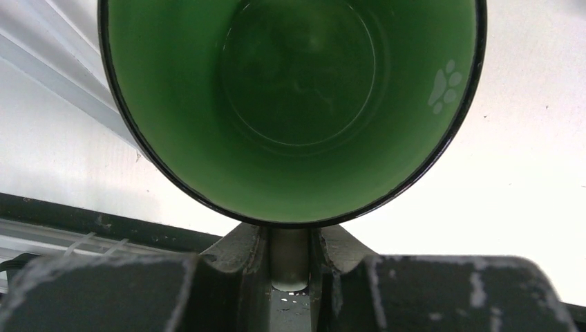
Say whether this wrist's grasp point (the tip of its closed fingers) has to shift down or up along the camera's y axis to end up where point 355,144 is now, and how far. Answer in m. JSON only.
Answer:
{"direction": "up", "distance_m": 0.028}

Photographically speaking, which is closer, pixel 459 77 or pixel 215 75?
pixel 459 77

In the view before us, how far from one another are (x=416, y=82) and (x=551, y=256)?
7.99 inches

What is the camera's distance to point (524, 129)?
0.625 ft

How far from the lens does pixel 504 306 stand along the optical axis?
0.101 feet

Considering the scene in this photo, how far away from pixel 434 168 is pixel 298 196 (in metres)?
0.13

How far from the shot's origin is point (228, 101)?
0.17m

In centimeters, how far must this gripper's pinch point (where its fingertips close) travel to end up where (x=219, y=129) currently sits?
5.0

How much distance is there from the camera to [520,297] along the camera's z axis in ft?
0.10

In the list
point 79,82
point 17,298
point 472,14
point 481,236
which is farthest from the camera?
point 481,236

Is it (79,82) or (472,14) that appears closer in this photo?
(472,14)

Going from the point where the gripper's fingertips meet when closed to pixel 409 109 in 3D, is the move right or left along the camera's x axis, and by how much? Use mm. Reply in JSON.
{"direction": "right", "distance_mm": 44}

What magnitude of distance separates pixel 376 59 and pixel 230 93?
84 mm

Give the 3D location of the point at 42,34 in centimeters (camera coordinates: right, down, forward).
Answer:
(-15.7, -8.2, 18.4)

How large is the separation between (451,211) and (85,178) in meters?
0.26

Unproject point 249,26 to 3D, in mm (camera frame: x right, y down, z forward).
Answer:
(-25, -79, 166)

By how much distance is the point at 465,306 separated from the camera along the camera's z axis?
0.101ft

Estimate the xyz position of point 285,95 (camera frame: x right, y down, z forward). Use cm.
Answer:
(-0.5, -4.2, 17.5)

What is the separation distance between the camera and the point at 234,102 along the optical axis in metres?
0.17

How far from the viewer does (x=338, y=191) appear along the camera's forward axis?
0.10 m

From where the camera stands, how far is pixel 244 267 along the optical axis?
0.06 metres

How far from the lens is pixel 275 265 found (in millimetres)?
104

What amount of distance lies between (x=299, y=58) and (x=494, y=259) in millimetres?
155

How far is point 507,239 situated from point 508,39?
0.14 m

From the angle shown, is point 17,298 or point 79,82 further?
point 79,82

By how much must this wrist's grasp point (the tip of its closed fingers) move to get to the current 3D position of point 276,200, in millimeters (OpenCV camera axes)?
(-4, -6, -49)

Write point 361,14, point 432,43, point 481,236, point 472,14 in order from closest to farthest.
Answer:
point 472,14
point 432,43
point 361,14
point 481,236
